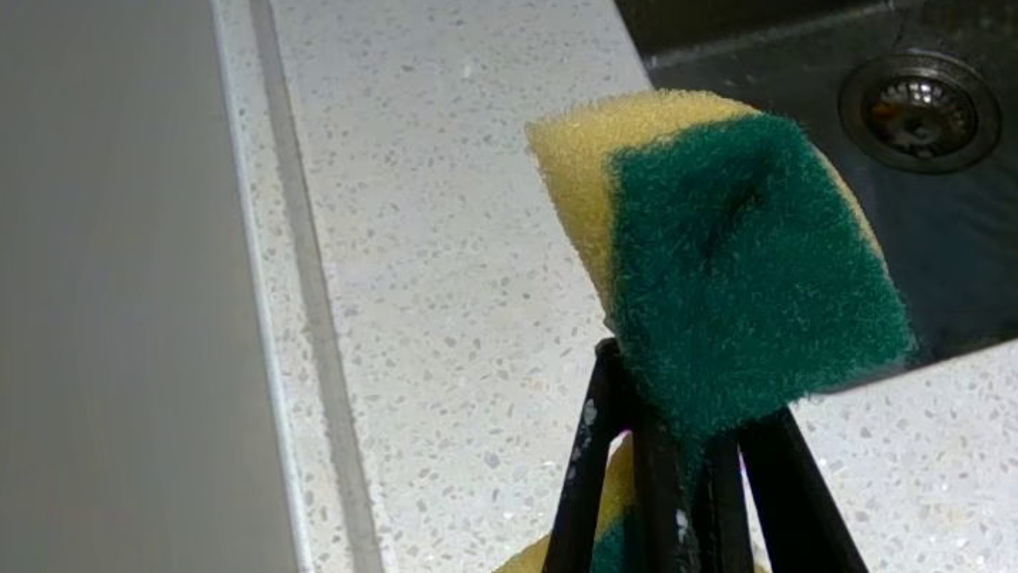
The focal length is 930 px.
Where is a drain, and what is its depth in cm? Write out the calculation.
Pixel: (919, 107)
Endpoints: (841, 103), (999, 119)
Apparent size = √((999 - 841)² + (119 - 103)²) = 159 px
Actual size ≈ 11.8 cm
Depth = focal length · actual size / apparent size = 930 · 11.8 / 159 = 69.0 cm
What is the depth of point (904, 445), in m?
0.32
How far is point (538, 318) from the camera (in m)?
0.36
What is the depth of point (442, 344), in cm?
35.7
